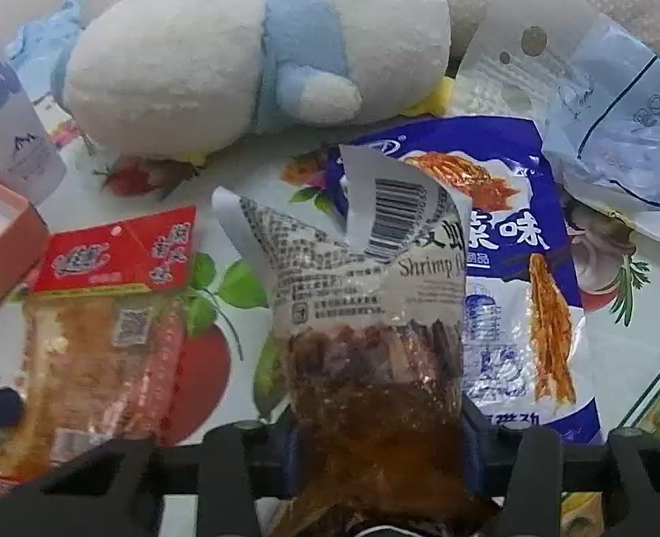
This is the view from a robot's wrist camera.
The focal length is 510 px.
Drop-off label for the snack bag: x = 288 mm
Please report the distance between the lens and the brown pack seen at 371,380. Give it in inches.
Roughly 4.3 inches

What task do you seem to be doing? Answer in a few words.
Gripping a packaged snack

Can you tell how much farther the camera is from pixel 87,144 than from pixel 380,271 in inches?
Roughly 9.4 inches

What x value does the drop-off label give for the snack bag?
The label gives an x value of 288 mm.

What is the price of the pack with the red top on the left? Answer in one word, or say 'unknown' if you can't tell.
Unknown

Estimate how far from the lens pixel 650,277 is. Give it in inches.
Roughly 7.8 inches

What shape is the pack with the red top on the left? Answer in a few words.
Flat and roughly rectangular

